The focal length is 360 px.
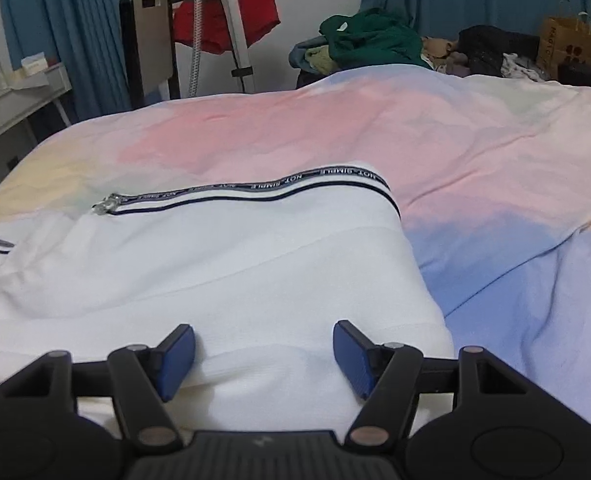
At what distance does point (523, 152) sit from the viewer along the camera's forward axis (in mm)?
401

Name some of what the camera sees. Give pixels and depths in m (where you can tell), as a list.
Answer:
- white garment (210,256)
- pastel bedspread (478,148): 0.404 m
- red garment (258,13): 1.176 m
- paper bag (571,46)

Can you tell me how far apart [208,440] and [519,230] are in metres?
0.329

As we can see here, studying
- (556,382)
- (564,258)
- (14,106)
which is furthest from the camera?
(14,106)

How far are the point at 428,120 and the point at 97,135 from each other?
0.505 m

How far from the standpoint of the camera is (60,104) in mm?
1531

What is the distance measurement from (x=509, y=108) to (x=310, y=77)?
3.406 feet

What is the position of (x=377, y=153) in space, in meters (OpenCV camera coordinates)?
(0.096, -0.101, 0.411)

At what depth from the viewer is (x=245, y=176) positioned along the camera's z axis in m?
0.412

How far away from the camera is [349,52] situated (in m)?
1.164

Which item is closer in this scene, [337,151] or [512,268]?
[512,268]

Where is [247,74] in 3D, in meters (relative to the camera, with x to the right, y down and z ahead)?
(-0.149, -0.545, 1.109)

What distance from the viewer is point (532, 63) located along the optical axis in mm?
1334

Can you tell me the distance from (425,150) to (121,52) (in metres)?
1.722

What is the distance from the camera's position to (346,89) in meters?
0.539

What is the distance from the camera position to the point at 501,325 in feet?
0.718

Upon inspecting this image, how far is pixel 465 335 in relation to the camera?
0.721 feet

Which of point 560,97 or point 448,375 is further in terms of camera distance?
point 560,97
